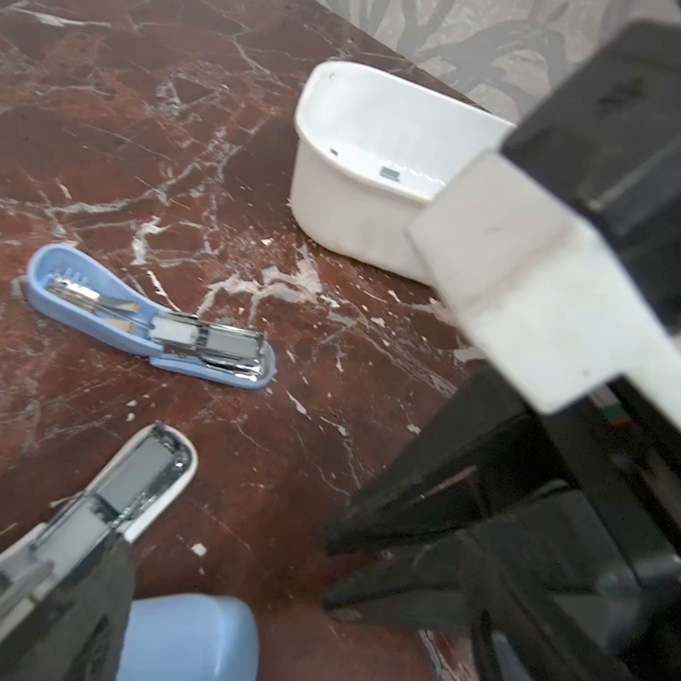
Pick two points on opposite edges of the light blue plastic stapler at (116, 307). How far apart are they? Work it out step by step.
Actual span ≈ 11.2 cm
Opposite edges: (28, 268), (271, 378)
Apparent span = √((271 − 28)² + (378 − 268)²) = 267 px
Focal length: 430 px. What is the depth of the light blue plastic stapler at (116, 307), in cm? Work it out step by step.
Distance from the camera = focal length × actual span / apparent span = 430 × 11.2 / 267 = 18.0 cm
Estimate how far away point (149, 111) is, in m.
0.341
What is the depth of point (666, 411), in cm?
6.8
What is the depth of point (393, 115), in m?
0.355
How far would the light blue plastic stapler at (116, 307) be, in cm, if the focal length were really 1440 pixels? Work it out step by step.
Distance from the camera = focal length × actual span / apparent span = 1440 × 11.2 / 267 = 60.4 cm
